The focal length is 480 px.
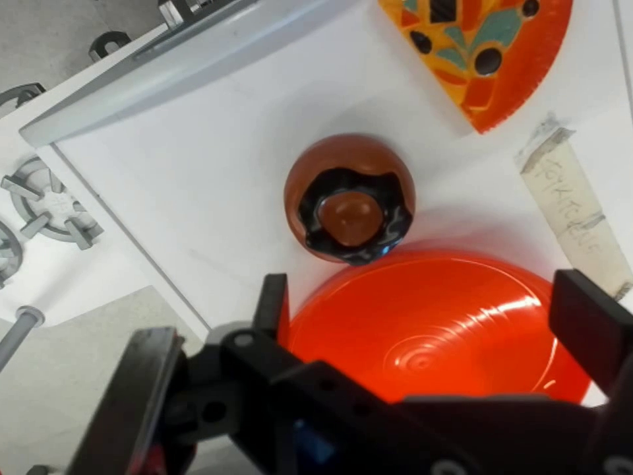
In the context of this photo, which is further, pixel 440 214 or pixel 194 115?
pixel 440 214

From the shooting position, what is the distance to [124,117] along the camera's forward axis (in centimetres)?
22.0

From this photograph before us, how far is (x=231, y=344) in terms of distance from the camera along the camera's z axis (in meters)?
0.112

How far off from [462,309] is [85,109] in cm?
21.0

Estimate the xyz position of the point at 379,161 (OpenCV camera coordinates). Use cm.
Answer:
(2.7, -3.2, 20.4)

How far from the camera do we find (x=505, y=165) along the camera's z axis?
0.735 feet

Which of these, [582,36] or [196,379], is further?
[582,36]

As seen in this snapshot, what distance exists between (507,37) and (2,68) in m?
1.156

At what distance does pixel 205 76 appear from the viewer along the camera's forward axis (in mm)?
207

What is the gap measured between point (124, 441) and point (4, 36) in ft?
3.844

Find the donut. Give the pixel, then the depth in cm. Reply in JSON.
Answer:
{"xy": [350, 214], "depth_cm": 20.5}

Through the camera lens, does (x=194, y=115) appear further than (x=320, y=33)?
Yes

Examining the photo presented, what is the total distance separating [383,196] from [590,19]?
0.349 feet

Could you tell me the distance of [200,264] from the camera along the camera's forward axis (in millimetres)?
264

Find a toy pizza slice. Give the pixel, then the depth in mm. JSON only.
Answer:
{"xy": [493, 60], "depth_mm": 183}

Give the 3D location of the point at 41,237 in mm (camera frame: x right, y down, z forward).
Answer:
(-393, -1, 707)

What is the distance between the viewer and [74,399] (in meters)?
1.598

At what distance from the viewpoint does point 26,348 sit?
1474mm

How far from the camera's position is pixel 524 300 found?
0.256 m

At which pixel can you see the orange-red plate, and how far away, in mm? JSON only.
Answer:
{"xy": [434, 323], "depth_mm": 276}
